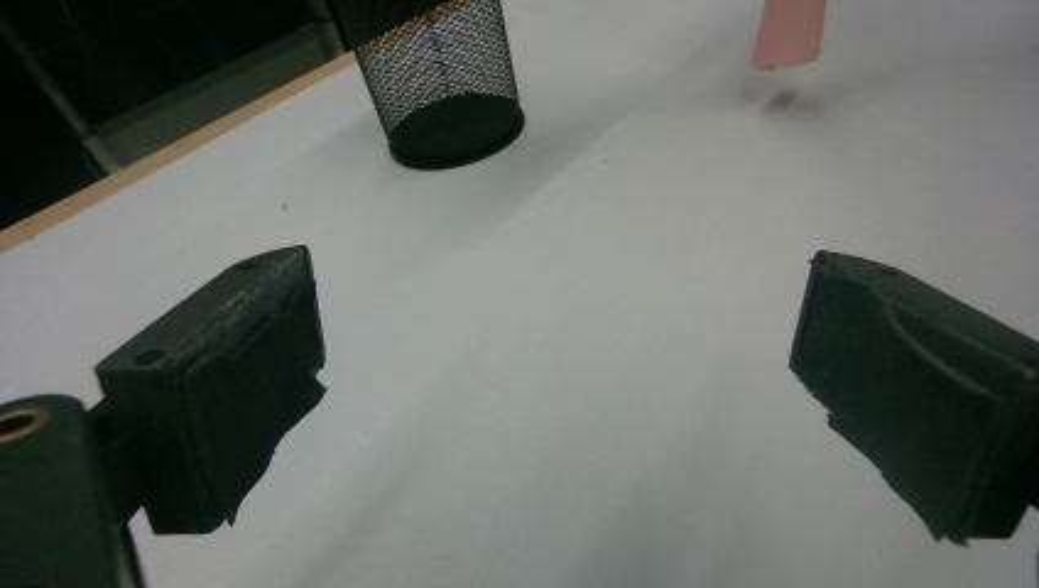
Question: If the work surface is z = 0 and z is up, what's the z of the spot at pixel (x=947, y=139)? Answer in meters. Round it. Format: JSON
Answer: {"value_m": 0.00}

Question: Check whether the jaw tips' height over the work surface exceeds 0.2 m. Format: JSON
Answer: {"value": false}

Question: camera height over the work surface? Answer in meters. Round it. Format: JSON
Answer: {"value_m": 0.15}

